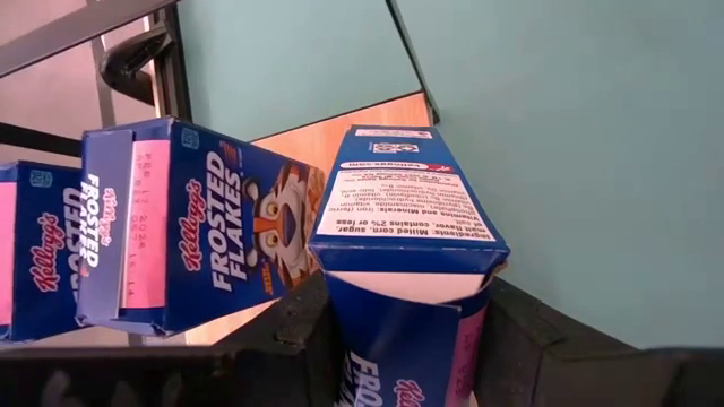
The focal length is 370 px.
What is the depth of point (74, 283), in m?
0.16
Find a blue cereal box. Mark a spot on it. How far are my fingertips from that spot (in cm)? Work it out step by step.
Where the fingertips would meet: at (399, 271), depth ≈ 11.0 cm
Blue cereal box: at (408, 247), depth ≈ 7.0 cm
Ahead = object depth − fingertip depth = 7.0 − 11.0 = -4.0 cm
Right of the fingertips ≈ -0.2 cm
Down from the fingertips ≈ -1.1 cm
Distance = √(ahead² + right² + down²) = √((-4.0)² + (-0.2)² + (-1.1)²) = 4.2 cm
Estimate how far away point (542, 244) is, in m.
0.23
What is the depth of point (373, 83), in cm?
27.2
